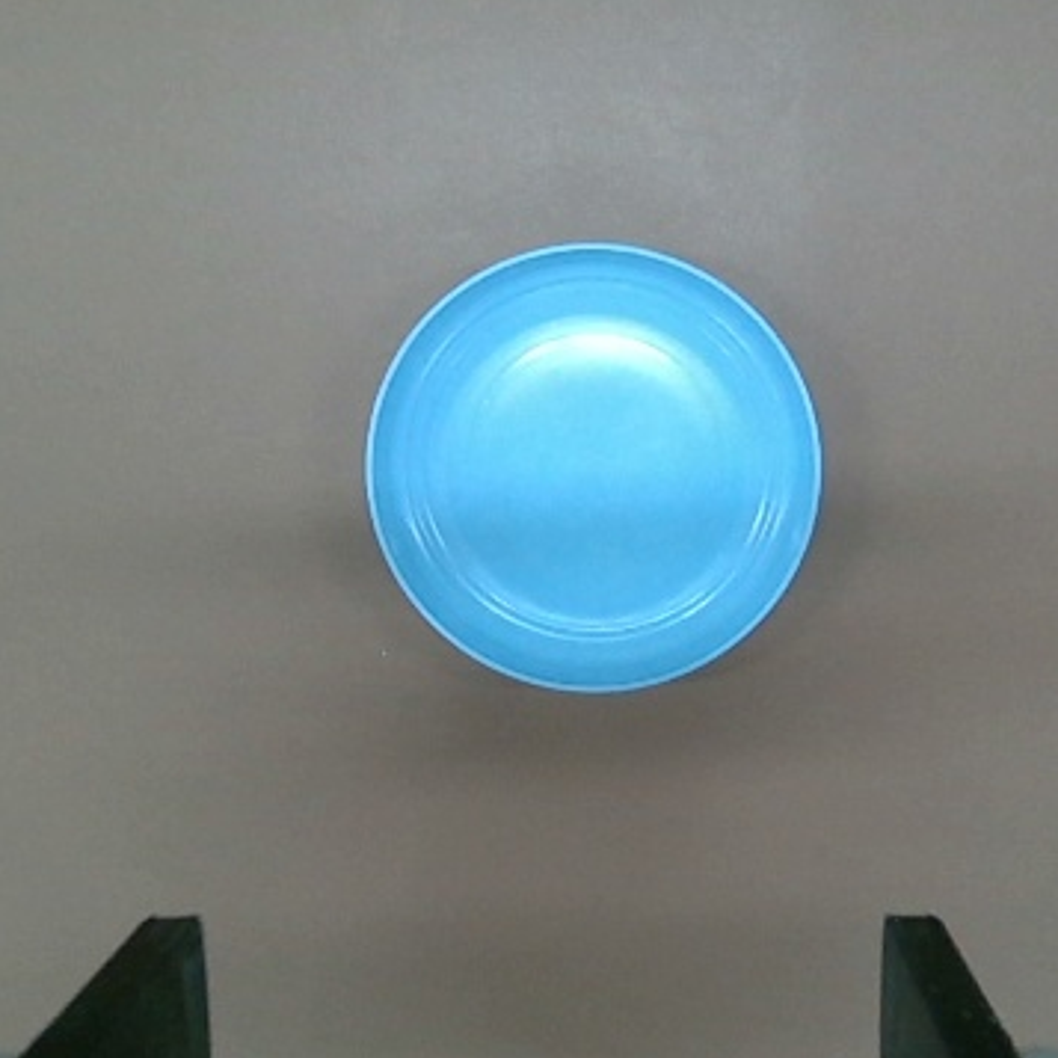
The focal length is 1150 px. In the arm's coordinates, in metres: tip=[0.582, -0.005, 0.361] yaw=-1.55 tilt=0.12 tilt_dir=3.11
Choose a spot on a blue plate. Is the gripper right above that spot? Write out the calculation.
Blue plate: pixel (594, 443)
Spot straight below the gripper: (601, 484)
Gap right in the image ≈ -0.003 m
Gap up in the image ≈ 0.019 m
Image right, in the arm's axes = (cos(yaw), sin(yaw)) = (cos(-1.55), sin(-1.55)) = (0.021, -1.000)
Image up, in the arm's axes = (-sin(yaw), cos(yaw)) = (1.000, 0.021)
Move = gap right × image right + gap up × image up = -0.003 × (0.021, -1.000) + 0.019 × (1.000, 0.021) = (0.019, 0.003) m
New position = tip + move = (0.582, -0.005) + (0.019, 0.003) = (0.601, -0.002) m
Length of the move = √(0.019² + 0.003²) = 0.019 m
Lined up (within 0.02 m)? 0.019 < 0.02, so yes
